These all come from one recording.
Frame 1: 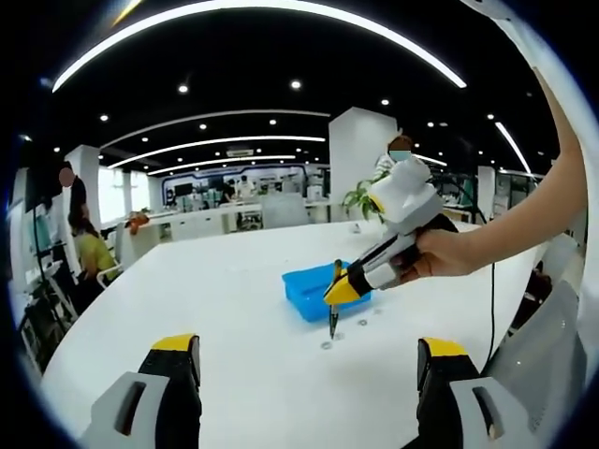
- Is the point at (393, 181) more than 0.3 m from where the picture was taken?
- No
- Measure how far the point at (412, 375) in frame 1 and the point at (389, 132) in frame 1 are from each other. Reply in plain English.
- roughly 3.68 m
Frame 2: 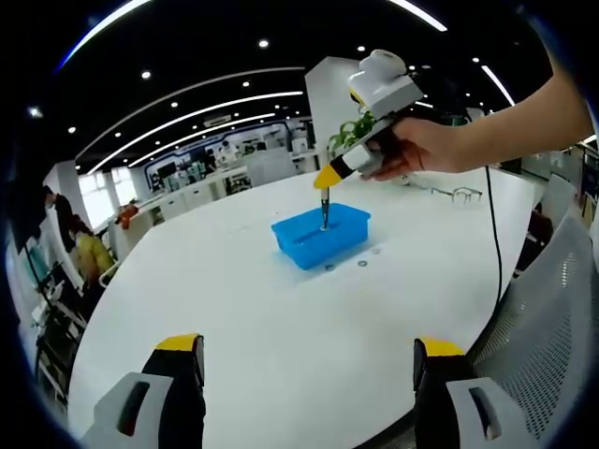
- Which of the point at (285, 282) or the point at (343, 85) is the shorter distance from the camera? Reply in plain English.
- The point at (285, 282), by the look of it.
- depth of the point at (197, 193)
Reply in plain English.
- Maybe 2.26 m.
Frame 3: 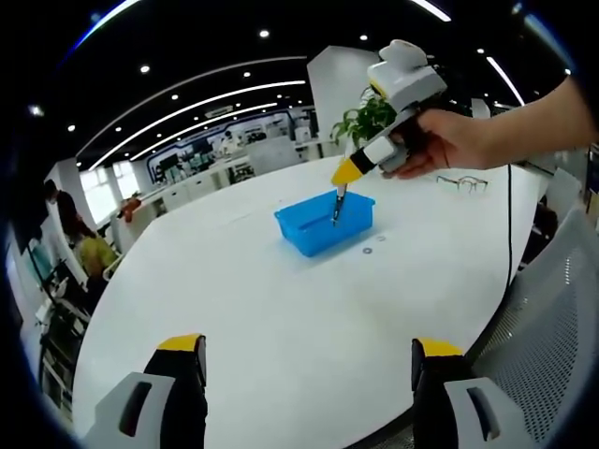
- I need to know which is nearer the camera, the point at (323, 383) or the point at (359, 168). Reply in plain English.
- Looks like the point at (323, 383).
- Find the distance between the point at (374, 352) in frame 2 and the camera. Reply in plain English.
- I'd say 0.18 m.
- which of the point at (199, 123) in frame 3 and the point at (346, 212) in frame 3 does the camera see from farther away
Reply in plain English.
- That would be the point at (199, 123) in frame 3.
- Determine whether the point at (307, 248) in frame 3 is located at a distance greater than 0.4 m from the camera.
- No
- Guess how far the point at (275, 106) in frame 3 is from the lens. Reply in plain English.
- The depth is 4.24 m.
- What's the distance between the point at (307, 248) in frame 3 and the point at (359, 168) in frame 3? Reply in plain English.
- Around 0.16 m, point to point.
